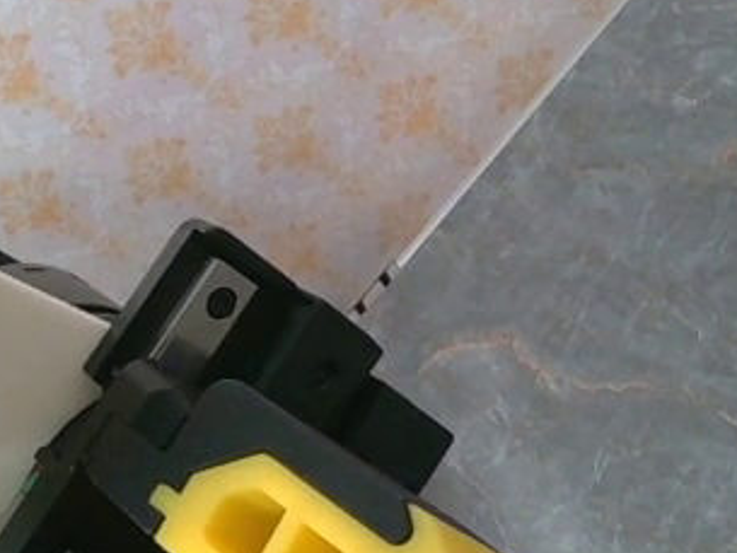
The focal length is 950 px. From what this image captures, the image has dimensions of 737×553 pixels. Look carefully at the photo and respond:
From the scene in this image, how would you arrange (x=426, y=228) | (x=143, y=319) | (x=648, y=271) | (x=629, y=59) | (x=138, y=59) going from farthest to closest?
(x=426, y=228) → (x=138, y=59) → (x=629, y=59) → (x=648, y=271) → (x=143, y=319)

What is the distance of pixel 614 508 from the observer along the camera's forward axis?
437mm

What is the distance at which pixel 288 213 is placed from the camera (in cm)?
73.1

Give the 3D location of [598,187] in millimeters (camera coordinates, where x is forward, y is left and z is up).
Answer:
(562, -134, 52)

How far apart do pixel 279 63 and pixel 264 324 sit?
0.530 metres

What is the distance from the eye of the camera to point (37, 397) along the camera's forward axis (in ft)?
0.518

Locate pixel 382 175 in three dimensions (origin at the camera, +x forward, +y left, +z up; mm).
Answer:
(737, -11, 77)

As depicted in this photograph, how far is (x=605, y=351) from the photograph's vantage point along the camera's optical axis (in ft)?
1.611

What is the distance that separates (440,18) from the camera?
0.690 meters

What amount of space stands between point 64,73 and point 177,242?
51.6cm

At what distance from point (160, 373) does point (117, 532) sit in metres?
0.027

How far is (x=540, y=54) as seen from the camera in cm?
72.4

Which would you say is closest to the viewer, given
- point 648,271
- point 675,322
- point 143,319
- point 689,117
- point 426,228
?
point 143,319

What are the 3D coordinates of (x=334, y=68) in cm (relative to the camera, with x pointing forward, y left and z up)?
(68.8, 2.5, 14.8)

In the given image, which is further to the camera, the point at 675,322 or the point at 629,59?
the point at 629,59

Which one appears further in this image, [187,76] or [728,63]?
[187,76]

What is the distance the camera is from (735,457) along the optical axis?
1.319 ft

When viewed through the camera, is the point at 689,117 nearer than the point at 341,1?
Yes

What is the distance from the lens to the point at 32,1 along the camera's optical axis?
2.002 ft

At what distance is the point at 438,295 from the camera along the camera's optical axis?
2.065ft

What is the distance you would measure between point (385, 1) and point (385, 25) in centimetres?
1.7

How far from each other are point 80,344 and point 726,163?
411mm

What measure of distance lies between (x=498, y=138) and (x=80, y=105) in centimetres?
31.4
